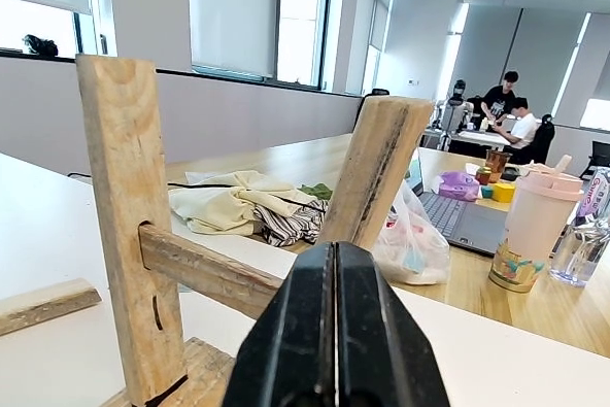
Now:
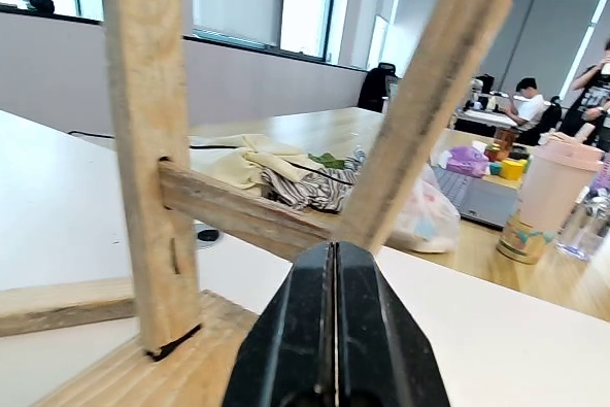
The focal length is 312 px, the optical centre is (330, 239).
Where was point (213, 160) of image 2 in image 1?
[206, 200]
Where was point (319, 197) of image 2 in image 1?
[311, 230]
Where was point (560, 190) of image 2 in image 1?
[544, 219]
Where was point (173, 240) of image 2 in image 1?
[155, 298]
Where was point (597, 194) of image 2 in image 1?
[584, 219]
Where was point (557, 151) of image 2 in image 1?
[538, 183]
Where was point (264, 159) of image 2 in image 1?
[255, 196]
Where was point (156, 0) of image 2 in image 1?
[131, 84]
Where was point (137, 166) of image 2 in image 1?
[118, 233]
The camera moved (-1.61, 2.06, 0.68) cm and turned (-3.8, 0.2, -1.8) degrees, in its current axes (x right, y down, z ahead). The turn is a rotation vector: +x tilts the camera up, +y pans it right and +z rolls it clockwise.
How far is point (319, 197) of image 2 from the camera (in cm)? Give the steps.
Match in image 1: (311, 230)
Lens distortion: small
With the camera's turn undone = (311, 230) rotated by (3.8, -0.2, 1.8) degrees = (310, 209)
Disparity in y = 209 - 197 = 12 px
Pixels from centre = 209 - 239 = -30 px
Depth = (focal length · move down - pixels from centre · move ahead) / disparity = (312 · 2.06 - (-30) · 0.68) / 12 = (642.72 - (-20.4)) / 12 = 663.12 / 12 = 55.3 cm
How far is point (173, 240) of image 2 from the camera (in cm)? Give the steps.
Match in image 1: (155, 298)
Lens distortion: small
With the camera's turn undone = (155, 298) rotated by (3.8, -0.2, 1.8) degrees = (154, 271)
Disparity in y = 271 - 240 = 31 px
Pixels from centre = 271 - 239 = 32 px
Depth = (focal length · move down - pixels from centre · move ahead) / disparity = (312 · 2.06 - 32 · 0.68) / 31 = (642.72 - 21.76) / 31 = 620.96 / 31 = 20.0 cm
